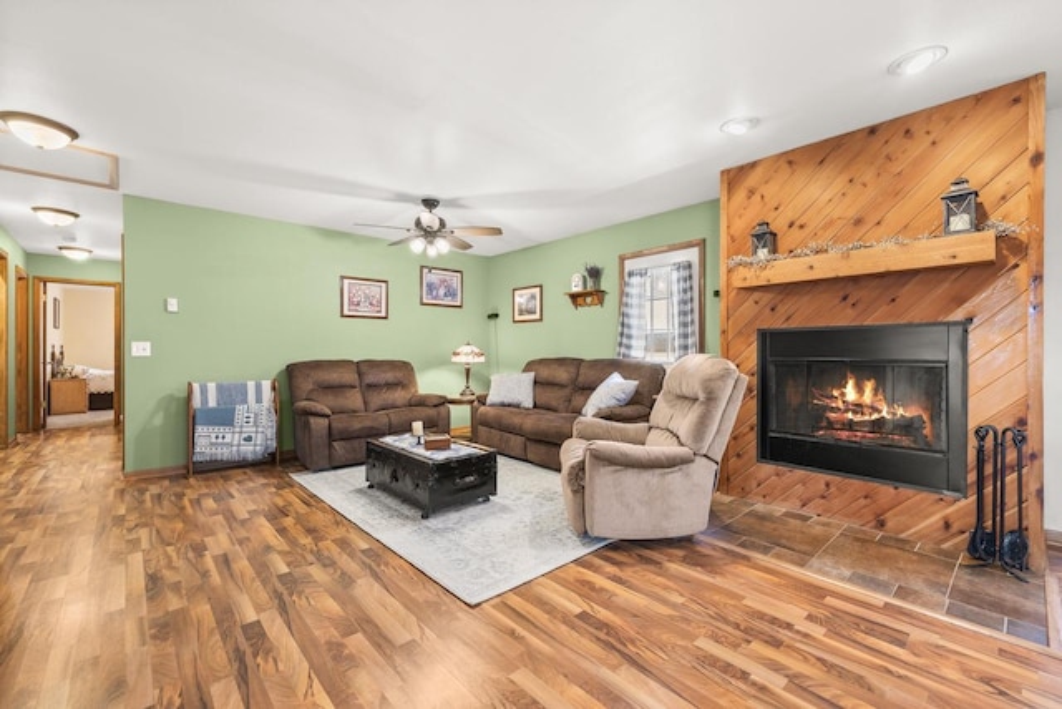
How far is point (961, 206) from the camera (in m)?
2.590
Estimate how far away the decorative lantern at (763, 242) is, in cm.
337.1
